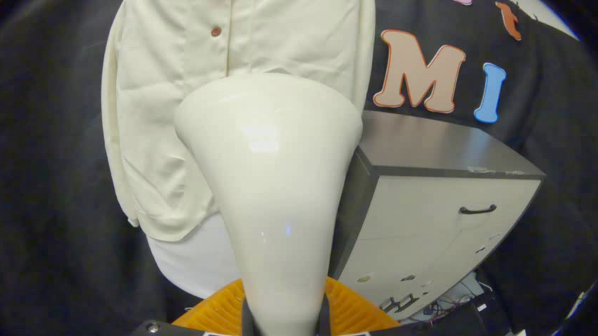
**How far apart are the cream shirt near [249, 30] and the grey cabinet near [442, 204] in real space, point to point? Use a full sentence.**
The straight-line distance between the cream shirt near [249, 30] and the grey cabinet near [442, 204] is 41.4 centimetres.

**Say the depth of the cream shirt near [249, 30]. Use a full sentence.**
The cream shirt near [249, 30] has a depth from the camera of 23.0 centimetres.

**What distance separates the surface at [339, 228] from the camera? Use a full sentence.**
Along the camera's viewing axis, the surface at [339, 228] is 40.1 centimetres out.

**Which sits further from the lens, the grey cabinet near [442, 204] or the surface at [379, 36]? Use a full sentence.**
Out of the surface at [379, 36] and the grey cabinet near [442, 204], the one further from the camera is the surface at [379, 36].

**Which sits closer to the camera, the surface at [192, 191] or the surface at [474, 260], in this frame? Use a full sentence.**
Looking at the surface at [192, 191] and the surface at [474, 260], the camera sits closer to the surface at [192, 191].

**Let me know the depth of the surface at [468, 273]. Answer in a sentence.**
The distance between the camera and the surface at [468, 273] comes out to 51.8 centimetres.

